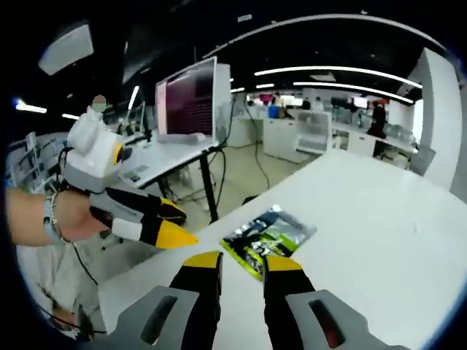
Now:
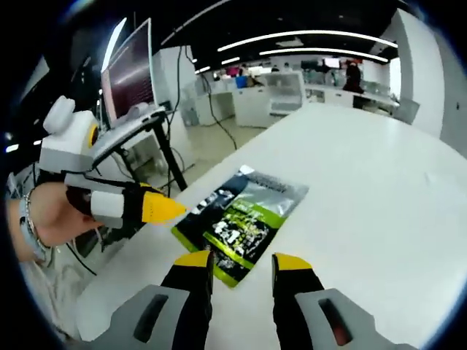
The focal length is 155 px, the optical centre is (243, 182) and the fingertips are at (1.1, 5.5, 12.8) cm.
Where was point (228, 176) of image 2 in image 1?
[262, 211]
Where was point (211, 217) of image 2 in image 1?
[250, 238]
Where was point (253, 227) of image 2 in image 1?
[277, 249]
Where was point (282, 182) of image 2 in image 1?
[300, 222]
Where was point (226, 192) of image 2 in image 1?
[261, 222]
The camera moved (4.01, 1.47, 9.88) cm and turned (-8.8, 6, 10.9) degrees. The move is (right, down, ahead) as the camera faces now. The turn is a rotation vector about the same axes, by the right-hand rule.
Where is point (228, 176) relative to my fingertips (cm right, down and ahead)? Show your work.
Match in image 1: (262, 211)
Lens distortion: too large to triangulate
Estimated depth ≈ 26.0 cm
Right of the camera = (x - centre x) * depth / focal length = (228 - 243) * 26.0 / 155 = -2.5 cm
Down from the camera = (y - centre y) * depth / focal length = (176 - 182) * 26.0 / 155 = -1.0 cm
From the fingertips = (right, down, depth) - fingertips = (-2.5, -1.0, 26.0) - (1.1, 5.5, 12.8) = (-3.6, -6.5, 13.2) cm
Between the fingers? no
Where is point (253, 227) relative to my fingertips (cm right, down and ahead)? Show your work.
Match in image 1: (277, 249)
Lens distortion: too large to triangulate
Estimated depth ≈ 16.7 cm
Right of the camera ≈ 1.2 cm
Down from the camera ≈ 5.1 cm
From the fingertips = (right, down, depth) - fingertips = (1.2, 5.1, 16.7) - (1.1, 5.5, 12.8) = (0.1, -0.4, 3.9) cm
Between the fingers? no
